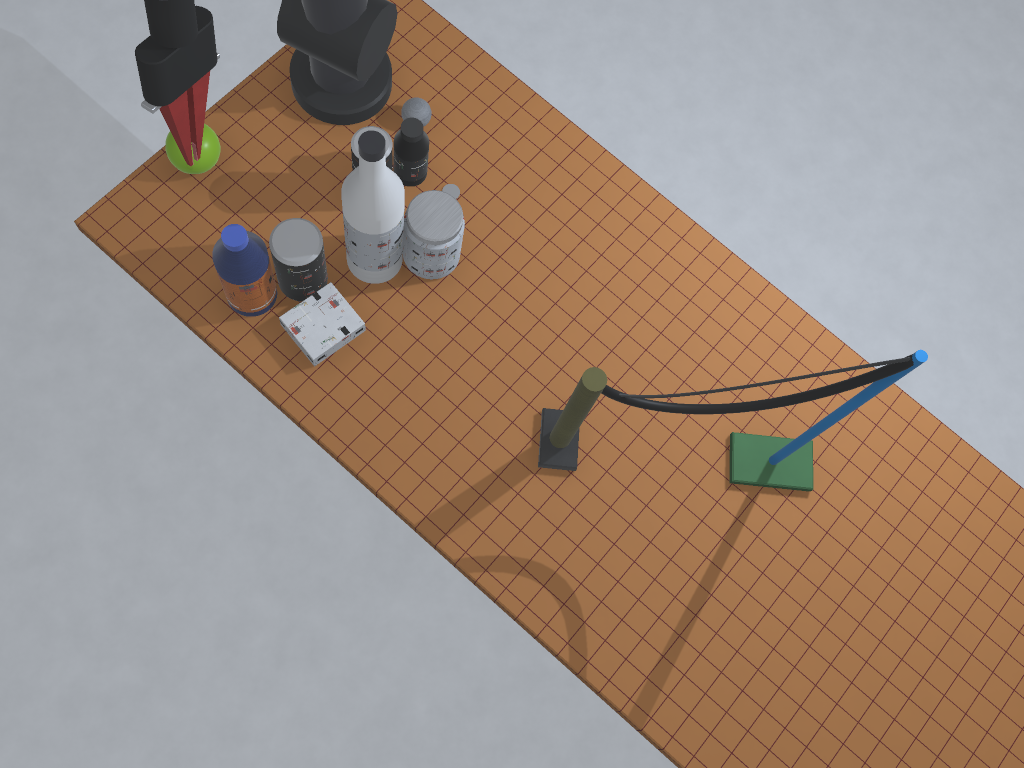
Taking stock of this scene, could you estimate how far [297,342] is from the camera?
1.381 m

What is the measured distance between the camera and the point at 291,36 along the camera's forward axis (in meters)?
1.377

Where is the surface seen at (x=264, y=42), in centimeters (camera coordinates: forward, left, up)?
(237.7, 55.7, 76.9)

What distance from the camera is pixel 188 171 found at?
142.4 cm

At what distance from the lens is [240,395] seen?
2.116 m

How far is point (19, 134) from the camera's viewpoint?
2.239 m

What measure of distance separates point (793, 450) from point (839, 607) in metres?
0.220

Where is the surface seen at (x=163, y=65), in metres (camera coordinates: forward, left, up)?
(1.016, 0.335, 0.307)

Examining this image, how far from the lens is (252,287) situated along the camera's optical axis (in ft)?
4.322

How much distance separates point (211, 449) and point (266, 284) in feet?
2.716

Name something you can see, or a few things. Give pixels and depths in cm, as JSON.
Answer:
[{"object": "box", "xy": [322, 324], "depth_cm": 138.0}]

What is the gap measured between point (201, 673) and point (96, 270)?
0.844 m

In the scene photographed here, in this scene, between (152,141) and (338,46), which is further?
(152,141)

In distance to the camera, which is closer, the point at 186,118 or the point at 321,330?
the point at 186,118

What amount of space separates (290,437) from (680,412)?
1.087m

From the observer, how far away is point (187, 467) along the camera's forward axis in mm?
2059

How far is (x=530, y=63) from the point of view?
8.000ft

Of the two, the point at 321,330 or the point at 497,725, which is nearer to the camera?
the point at 321,330
